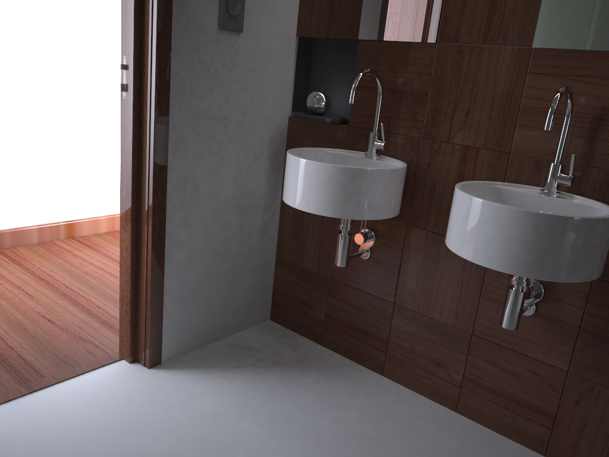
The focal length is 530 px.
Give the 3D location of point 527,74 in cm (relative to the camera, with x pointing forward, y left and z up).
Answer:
(160, -68, 47)

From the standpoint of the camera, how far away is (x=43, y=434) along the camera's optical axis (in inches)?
63.1

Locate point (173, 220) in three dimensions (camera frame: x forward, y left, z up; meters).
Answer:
(1.91, 0.47, 0.03)

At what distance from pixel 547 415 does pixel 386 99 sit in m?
1.20

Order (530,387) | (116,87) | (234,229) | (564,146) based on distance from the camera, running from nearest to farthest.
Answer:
(564,146) < (530,387) < (234,229) < (116,87)

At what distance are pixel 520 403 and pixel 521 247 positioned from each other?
0.75 metres

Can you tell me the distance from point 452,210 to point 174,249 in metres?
1.02

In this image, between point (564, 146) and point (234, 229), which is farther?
point (234, 229)

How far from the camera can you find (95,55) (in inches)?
124

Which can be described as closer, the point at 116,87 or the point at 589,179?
the point at 589,179

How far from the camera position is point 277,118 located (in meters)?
2.19

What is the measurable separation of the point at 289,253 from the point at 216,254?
0.37 m

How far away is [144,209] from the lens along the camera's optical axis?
6.08ft

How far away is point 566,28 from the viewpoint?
4.95 ft

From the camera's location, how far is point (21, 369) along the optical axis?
1.90m

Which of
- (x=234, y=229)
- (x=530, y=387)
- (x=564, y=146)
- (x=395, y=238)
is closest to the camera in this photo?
(x=564, y=146)

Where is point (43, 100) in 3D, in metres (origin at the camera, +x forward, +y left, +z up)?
(2.99, 1.48, 0.73)

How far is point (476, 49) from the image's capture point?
1.69 metres

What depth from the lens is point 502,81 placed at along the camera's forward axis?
1.65 meters

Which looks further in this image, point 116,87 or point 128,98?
point 116,87

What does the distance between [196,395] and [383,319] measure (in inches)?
30.0

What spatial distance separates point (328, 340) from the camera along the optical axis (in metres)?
2.28

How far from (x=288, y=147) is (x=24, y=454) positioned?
1.44 m
